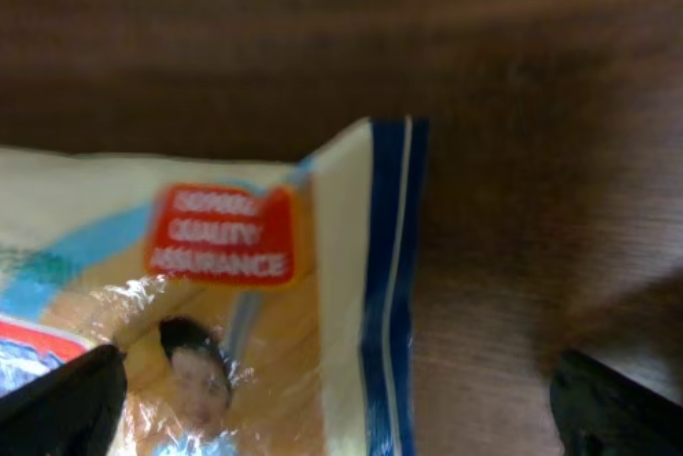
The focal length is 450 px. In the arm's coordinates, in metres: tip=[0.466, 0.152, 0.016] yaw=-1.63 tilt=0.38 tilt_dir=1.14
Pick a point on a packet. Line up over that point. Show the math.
Packet: at (226, 265)
Where the gripper would land: (336, 370)
Error right in the picture ≈ -0.016 m
Error up in the picture ≈ 0.027 m
Picture right, in the arm's axes = (cos(yaw), sin(yaw)) = (cos(-1.63), sin(-1.63)) = (-0.059, -0.998)
Picture up, in the arm's axes = (-sin(yaw), cos(yaw)) = (0.998, -0.059)
Move = error right · picture right + error up · picture up = -0.016 · (-0.059, -0.998) + 0.027 · (0.998, -0.059) = (0.028, 0.014) m
Goal = tip + move = (0.466, 0.152) + (0.028, 0.014) = (0.494, 0.166) m
Distance to move = √(0.028² + 0.014²) = 0.031 m
Lined up already (within 0.02 m)? 0.031 ≥ 0.02, so no
